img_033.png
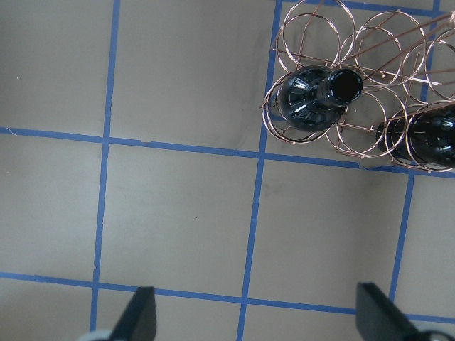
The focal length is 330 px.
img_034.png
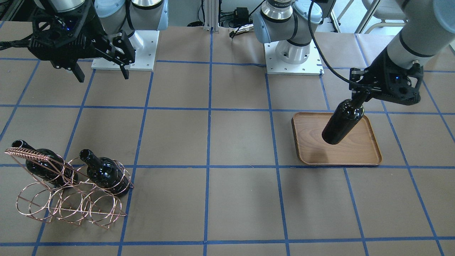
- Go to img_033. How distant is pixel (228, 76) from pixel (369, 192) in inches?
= 11.2
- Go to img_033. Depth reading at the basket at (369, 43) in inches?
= 19.5
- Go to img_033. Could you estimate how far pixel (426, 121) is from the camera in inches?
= 14.9
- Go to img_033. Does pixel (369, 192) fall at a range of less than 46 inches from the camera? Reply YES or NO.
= YES.
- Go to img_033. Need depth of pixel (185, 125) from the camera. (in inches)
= 20.1
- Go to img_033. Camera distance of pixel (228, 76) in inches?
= 19.8
